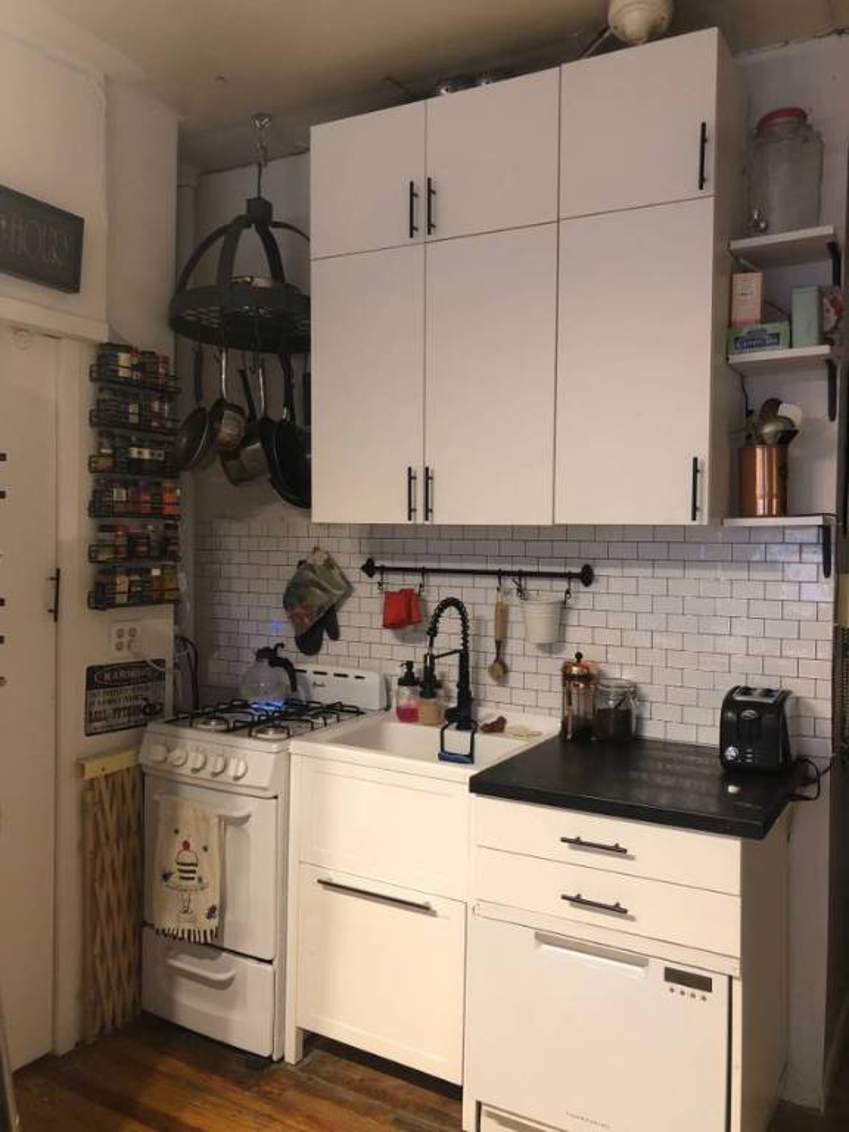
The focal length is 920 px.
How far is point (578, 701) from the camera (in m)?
2.604
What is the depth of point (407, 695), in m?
2.924
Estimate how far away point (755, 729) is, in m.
2.238
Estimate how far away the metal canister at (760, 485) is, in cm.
231.2
